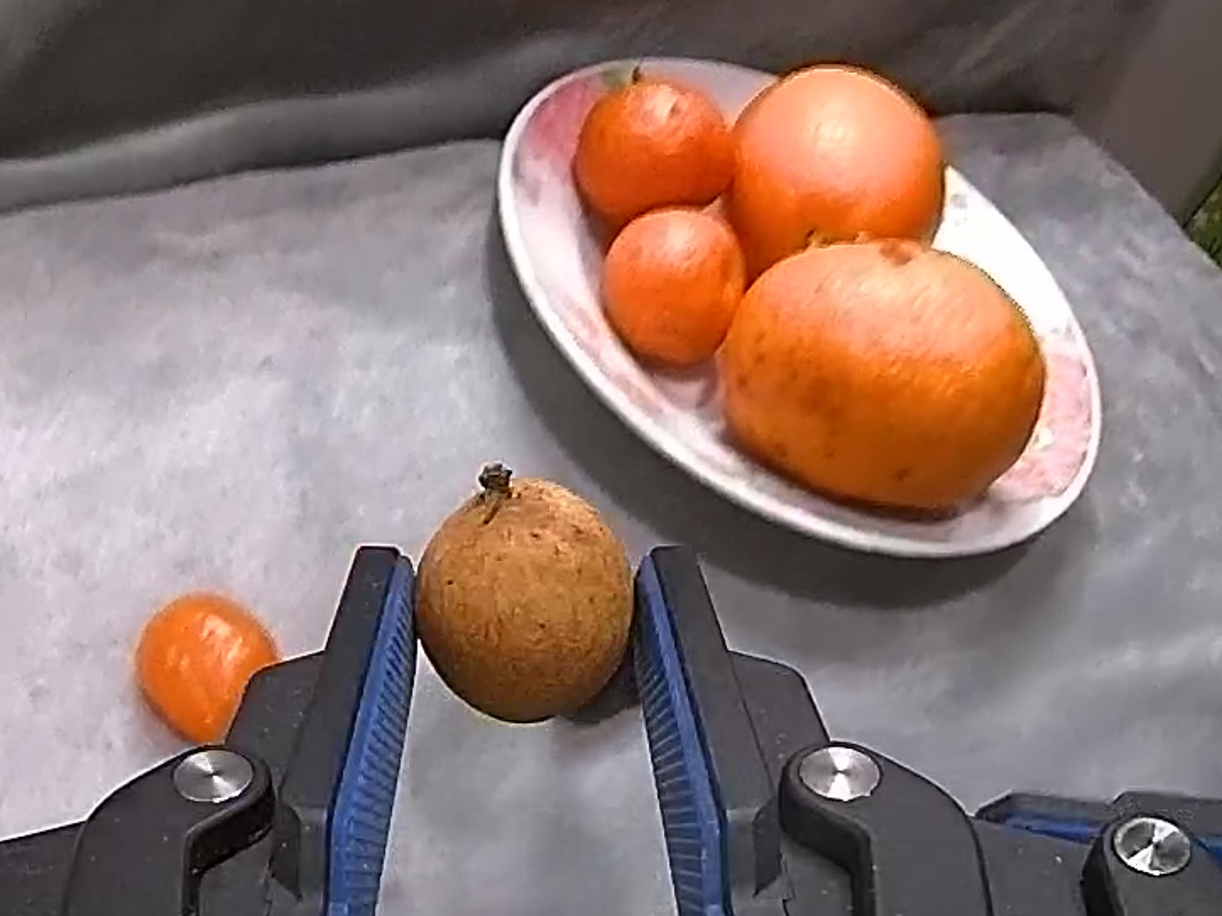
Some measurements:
Q: Which object lies further away from the lens, the small orange fruit at column 673, row 274 or the brown round fruit at column 523, row 578?
1) the brown round fruit
2) the small orange fruit
A: 2
Q: camera to the flowered white plate distance pls
1) 33 cm
2) 22 cm
3) 49 cm
A: 2
Q: How wide does the hand have to open to take the brown round fruit at column 523, row 578?
1) 3 cm
2) 14 cm
3) 5 cm
4) 8 cm
A: 1
